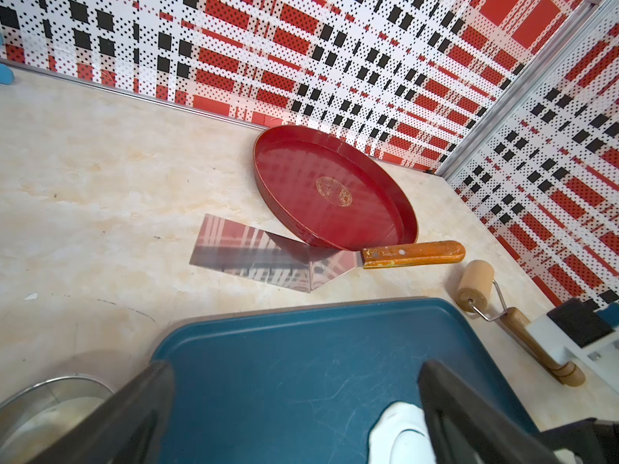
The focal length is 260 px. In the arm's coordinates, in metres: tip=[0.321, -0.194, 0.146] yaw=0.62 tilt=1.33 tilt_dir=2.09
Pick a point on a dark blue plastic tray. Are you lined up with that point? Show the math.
Dark blue plastic tray: at (287, 382)
Going straight down, the gripper lands at: (220, 449)
Gap right in the picture: about 0.046 m
Gap up in the picture: about 0.044 m
Picture right, in the arm's axes = (cos(yaw), sin(yaw)) = (cos(0.62), sin(0.62)) = (0.814, 0.581)
Picture up, in the arm's axes = (-sin(yaw), cos(yaw)) = (-0.581, 0.814)
Move = gap right * picture right + gap up * picture up = 0.046 * (0.814, 0.581) + 0.044 * (-0.581, 0.814) = (0.012, 0.063) m
New position = tip + move = (0.321, -0.194) + (0.012, 0.063) = (0.333, -0.131) m
Distance to move = sqrt(0.012^2 + 0.063^2) = 0.064 m
Lined up (within 0.02 m)? 0.064 >= 0.02, so no
